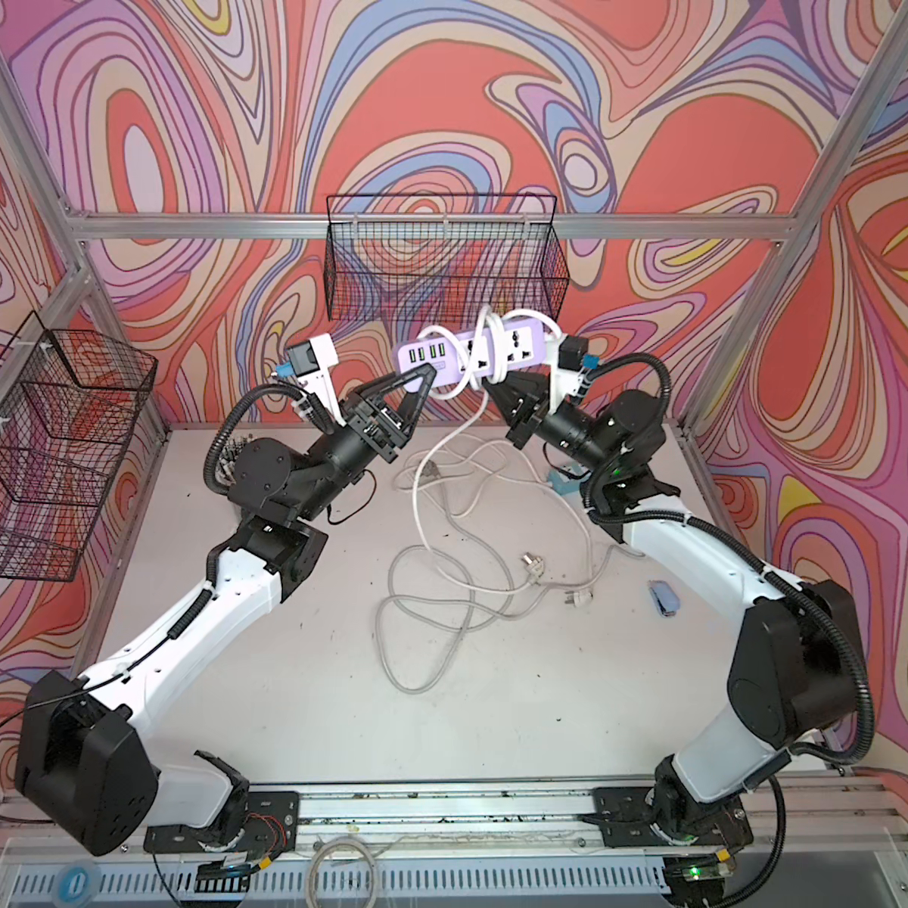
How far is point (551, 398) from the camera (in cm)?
65.9
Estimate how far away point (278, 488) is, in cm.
49.2
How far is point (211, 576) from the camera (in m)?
0.508
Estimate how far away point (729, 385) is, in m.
1.128
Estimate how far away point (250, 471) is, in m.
0.505
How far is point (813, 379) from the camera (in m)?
0.888
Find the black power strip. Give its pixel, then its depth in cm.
(464, 559), 101.2 cm
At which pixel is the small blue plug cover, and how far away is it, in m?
(663, 598), 0.934 m
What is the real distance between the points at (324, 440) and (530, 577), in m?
0.551
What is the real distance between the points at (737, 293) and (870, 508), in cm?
46.1
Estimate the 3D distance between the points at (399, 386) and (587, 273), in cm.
62.0
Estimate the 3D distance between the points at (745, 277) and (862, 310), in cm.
24.5
